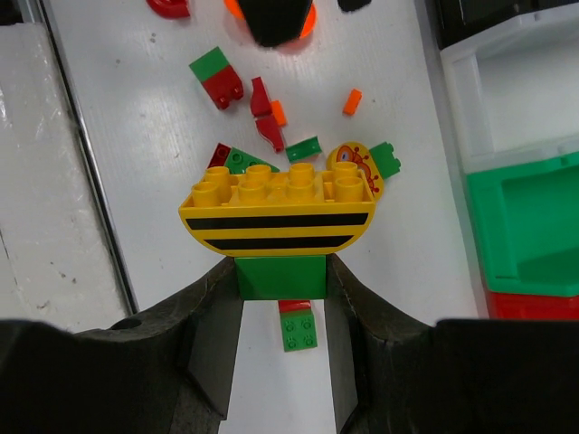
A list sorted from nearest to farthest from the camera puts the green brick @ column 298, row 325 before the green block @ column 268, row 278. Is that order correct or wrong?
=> Wrong
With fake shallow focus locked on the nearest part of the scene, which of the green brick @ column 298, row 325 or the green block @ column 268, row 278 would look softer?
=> The green brick
